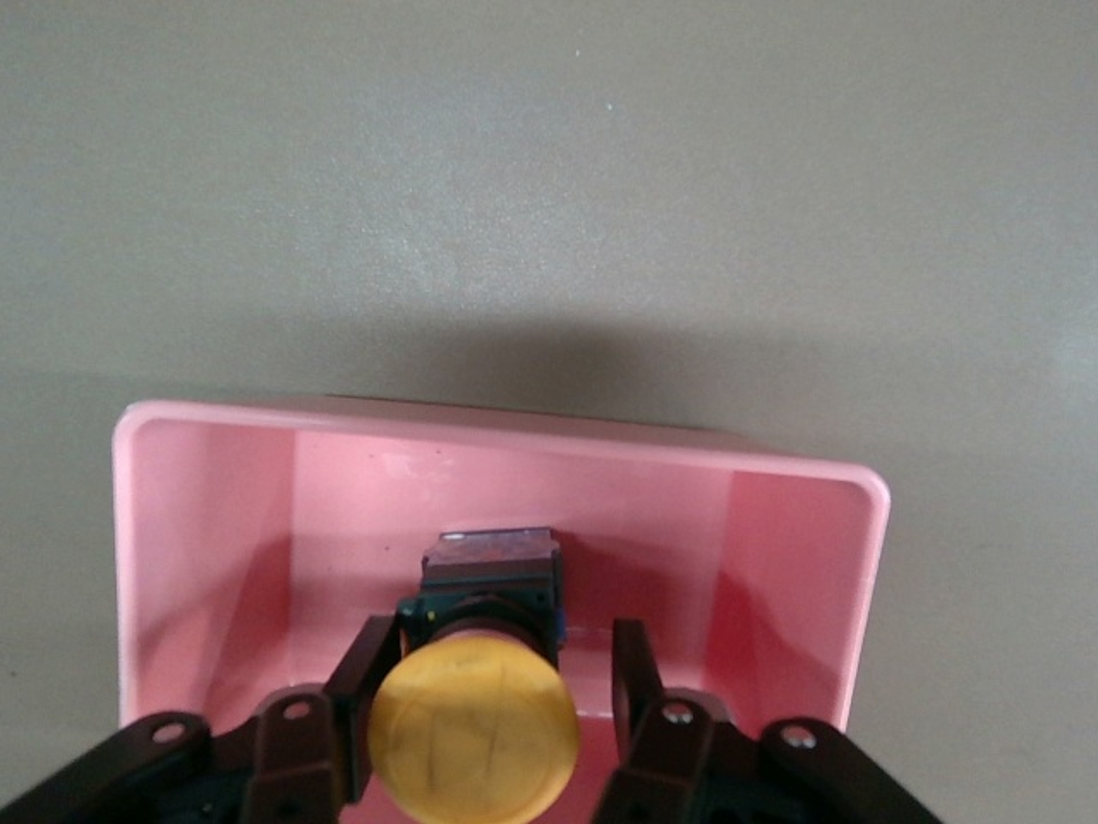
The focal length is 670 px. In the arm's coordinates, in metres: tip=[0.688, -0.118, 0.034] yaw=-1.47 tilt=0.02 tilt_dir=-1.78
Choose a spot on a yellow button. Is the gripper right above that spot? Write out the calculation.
Yellow button: pixel (472, 737)
Where the gripper would land: (509, 656)
Gap right in the picture: about -0.005 m
Gap up in the picture: about 0.007 m (measured in the arm's xy plane; from this camera angle, the point appears below the landing spot)
Picture right, in the arm's axes = (cos(yaw), sin(yaw)) = (cos(-1.47), sin(-1.47)) = (0.101, -0.995)
Picture up, in the arm's axes = (-sin(yaw), cos(yaw)) = (0.995, 0.101)
Move = gap right * picture right + gap up * picture up = -0.005 * (0.101, -0.995) + 0.007 * (0.995, 0.101) = (0.006, 0.006) m
Goal = tip + move = (0.688, -0.118) + (0.006, 0.006) = (0.694, -0.112) m
Length of the move = sqrt(0.006^2 + 0.006^2) = 0.008 m
Lined up (within 0.02 m)? 0.008 < 0.02, so yes
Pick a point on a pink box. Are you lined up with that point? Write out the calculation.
Pink box: pixel (498, 431)
Where the gripper would land: (509, 656)
Gap right in the picture: about 0.000 m
Gap up in the picture: about 0.060 m
Picture right, in the arm's axes = (cos(yaw), sin(yaw)) = (cos(-1.47), sin(-1.47)) = (0.101, -0.995)
Picture up, in the arm's axes = (-sin(yaw), cos(yaw)) = (0.995, 0.101)
Move = gap right * picture right + gap up * picture up = 0.000 * (0.101, -0.995) + 0.060 * (0.995, 0.101) = (0.060, 0.006) m
Goal = tip + move = (0.688, -0.118) + (0.060, 0.006) = (0.748, -0.112) m
Length of the move = sqrt(0.060^2 + 0.006^2) = 0.060 m
Lined up (within 0.02 m)? 0.060 >= 0.02, so no
